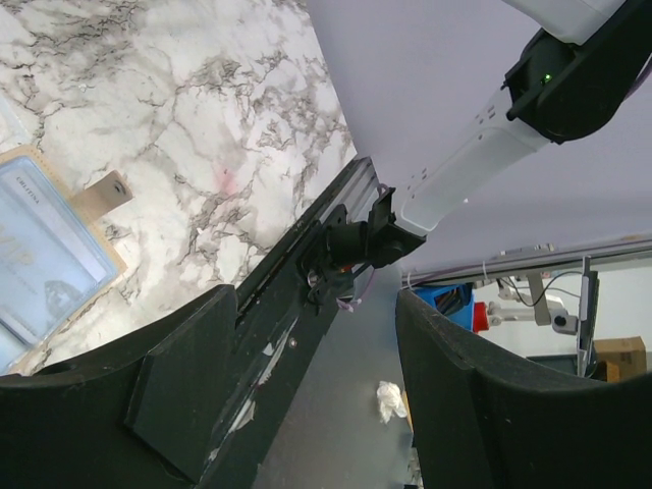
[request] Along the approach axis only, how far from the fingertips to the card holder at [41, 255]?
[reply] Roughly 7.4 centimetres.
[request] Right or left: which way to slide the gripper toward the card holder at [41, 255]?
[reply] left
